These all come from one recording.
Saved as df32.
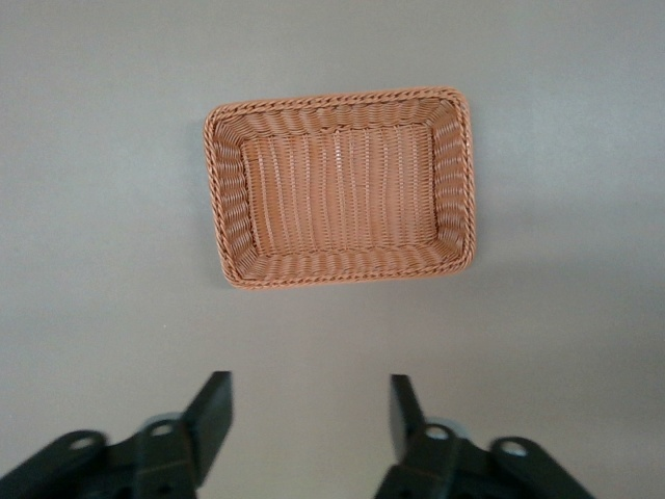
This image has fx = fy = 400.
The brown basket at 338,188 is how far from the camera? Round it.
about 23 inches
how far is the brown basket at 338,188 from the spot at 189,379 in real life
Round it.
about 15 inches
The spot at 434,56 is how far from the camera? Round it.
about 22 inches
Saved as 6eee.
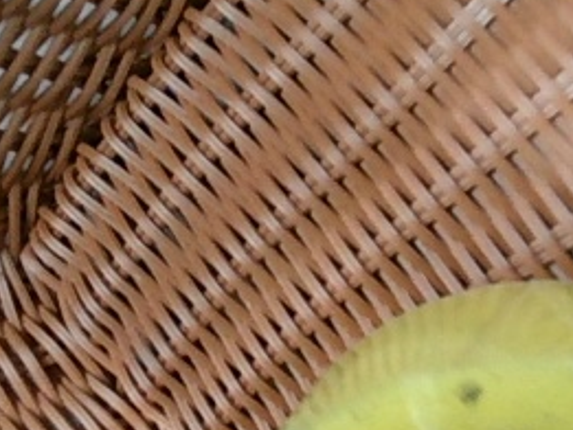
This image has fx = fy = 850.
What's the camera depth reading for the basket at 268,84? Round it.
about 7 inches
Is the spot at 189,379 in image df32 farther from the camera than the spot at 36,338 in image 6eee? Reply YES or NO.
YES
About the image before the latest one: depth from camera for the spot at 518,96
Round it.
about 22 inches
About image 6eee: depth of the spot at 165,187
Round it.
about 8 inches
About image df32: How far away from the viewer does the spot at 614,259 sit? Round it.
about 24 inches
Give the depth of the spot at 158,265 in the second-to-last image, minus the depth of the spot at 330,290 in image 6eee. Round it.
17 inches
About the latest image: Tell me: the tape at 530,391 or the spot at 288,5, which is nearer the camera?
the tape at 530,391
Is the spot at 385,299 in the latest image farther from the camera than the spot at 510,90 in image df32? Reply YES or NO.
NO
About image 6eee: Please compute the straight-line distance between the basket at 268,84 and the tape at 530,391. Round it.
about 4 inches
